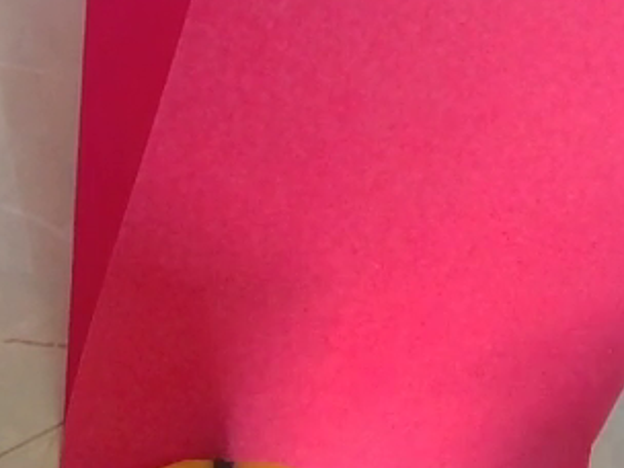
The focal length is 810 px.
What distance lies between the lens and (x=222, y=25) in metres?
0.079

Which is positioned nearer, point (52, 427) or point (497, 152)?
point (52, 427)

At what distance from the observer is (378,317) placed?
0.104 m

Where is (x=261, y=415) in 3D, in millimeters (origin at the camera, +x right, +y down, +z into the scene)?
(-6, 21, 95)

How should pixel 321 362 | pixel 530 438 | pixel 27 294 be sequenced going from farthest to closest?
pixel 530 438
pixel 321 362
pixel 27 294

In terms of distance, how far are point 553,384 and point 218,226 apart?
7.4cm

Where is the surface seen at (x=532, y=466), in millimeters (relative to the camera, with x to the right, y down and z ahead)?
(35, 38, 137)

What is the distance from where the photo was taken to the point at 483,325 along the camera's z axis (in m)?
0.119

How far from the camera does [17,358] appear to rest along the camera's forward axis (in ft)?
0.247

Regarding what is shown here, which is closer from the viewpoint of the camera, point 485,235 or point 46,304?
point 46,304

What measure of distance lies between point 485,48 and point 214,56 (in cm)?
3.9

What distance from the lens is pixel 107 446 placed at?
8.3 cm

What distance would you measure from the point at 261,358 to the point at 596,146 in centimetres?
6.4

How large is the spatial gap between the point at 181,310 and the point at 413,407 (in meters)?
0.042

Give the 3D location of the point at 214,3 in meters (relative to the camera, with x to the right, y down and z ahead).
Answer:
(-0.010, -0.023, 0.078)

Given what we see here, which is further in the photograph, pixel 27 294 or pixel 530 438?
pixel 530 438

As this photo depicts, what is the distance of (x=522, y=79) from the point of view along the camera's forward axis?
0.109 m

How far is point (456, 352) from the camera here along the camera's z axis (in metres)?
0.116

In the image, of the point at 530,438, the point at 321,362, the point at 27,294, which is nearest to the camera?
the point at 27,294

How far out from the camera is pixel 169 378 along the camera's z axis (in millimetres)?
85

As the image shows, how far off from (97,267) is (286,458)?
0.037m

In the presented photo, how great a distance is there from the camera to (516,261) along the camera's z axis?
0.392 feet
